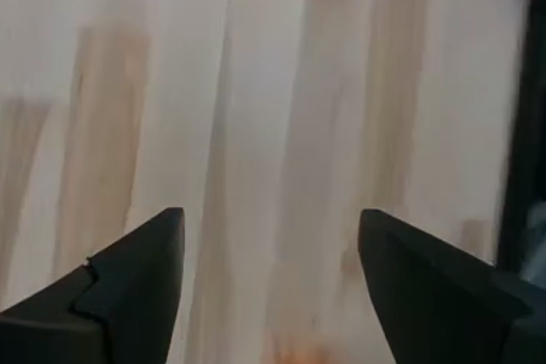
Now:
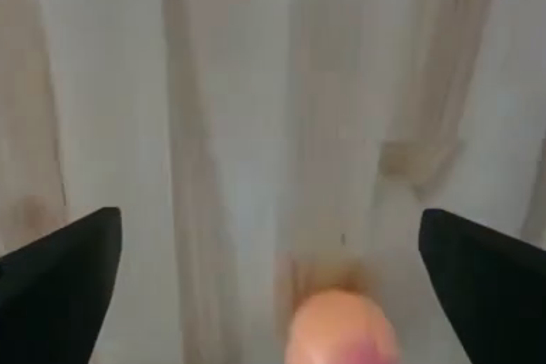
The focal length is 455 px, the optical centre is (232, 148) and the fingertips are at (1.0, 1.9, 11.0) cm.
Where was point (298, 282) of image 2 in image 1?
[280, 357]
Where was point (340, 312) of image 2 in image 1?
out of view
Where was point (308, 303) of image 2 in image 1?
out of view
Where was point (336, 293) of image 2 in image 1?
out of view
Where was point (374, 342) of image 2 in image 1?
out of view
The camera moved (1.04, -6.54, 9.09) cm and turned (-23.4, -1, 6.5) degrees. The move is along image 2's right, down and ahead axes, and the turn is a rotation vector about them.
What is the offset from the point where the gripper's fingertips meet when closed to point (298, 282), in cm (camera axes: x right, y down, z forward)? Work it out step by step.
In image 1: (280, 357)
Lens distortion: small
With the camera's turn undone = (280, 357) rotated by (23.4, 1, -6.5) degrees = (295, 152)
Disparity in y = 152 − 282 = -130 px
Pixels from centre = 152 − 148 = 4 px
Depth = (focal length × move down − pixels from centre × move ahead) ÷ disparity = (455 × (-6.54) − 4 × 9.09) ÷ (-130) = (-2975.7 − 36.36) ÷ (-130) = -3012.06 ÷ (-130) = 23.2 cm
Right of the camera = (x − centre x) × depth ÷ focal length = (298 − 232) × 23.2 ÷ 455 = 3.4 cm
Down from the camera = (y − centre y) × depth ÷ focal length = (282 − 148) × 23.2 ÷ 455 = 6.8 cm
Offset = (right, down, depth) − fingertips = (3.4, 6.8, 23.2) − (1.0, 1.9, 11.0) = (2.4, 4.9, 12.2) cm
Between the fingers? no
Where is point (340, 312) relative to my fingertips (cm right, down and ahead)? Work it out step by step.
In image 1: out of view, so can't triangulate
Estimated depth ≈ 21.1 cm
Right of the camera = (x − centre x) × depth ÷ focal length = (340 − 232) × 21.1 ÷ 455 = 5.0 cm
Down from the camera = (y − centre y) × depth ÷ focal length = (312 − 148) × 21.1 ÷ 455 = 7.6 cm
Offset = (right, down, depth) − fingertips = (5.0, 7.6, 21.1) − (1.0, 1.9, 11.0) = (4.0, 5.7, 10.1) cm
Between the fingers? no
